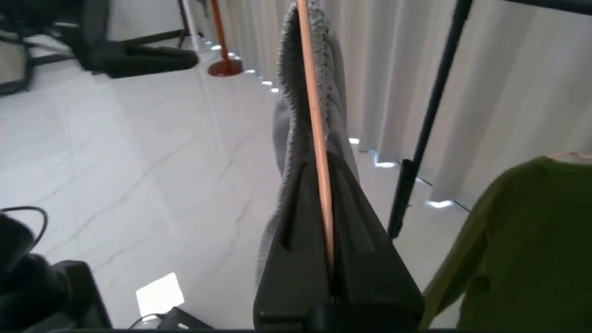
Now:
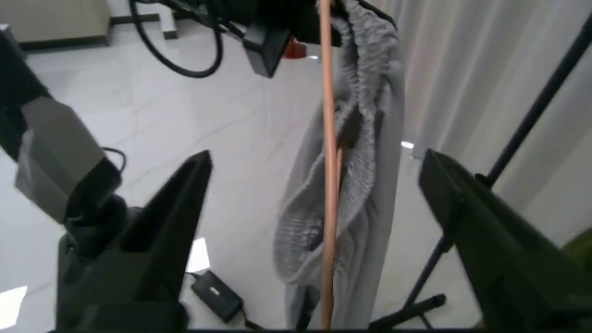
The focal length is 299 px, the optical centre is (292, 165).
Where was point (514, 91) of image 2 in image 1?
[433, 75]
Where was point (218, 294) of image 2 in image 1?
[187, 328]
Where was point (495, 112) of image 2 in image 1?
[422, 97]
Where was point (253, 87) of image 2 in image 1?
[195, 109]
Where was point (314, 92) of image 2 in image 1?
[257, 104]
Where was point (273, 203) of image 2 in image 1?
[232, 223]
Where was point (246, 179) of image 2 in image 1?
[201, 204]
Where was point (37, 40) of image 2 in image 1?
out of view
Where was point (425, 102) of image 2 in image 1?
[360, 97]
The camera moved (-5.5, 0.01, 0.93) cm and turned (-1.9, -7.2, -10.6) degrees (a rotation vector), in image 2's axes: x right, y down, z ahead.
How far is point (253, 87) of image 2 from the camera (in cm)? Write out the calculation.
Match in image 1: (195, 109)
Lens distortion: small
Without the rotation = (195, 109) rotated by (1.9, 7.2, 10.6) degrees = (247, 87)
Parallax in x = 247 - 253 = -6 px, too small to triangulate
Depth by eye ≈ 246.5 cm
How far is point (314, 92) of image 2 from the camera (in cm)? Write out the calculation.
Match in image 1: (257, 104)
Lens distortion: small
Without the rotation = (257, 104) rotated by (1.9, 7.2, 10.6) degrees = (307, 92)
Parallax in x = 307 - 314 = -7 px, too small to triangulate
Depth by eye ≈ 245.4 cm
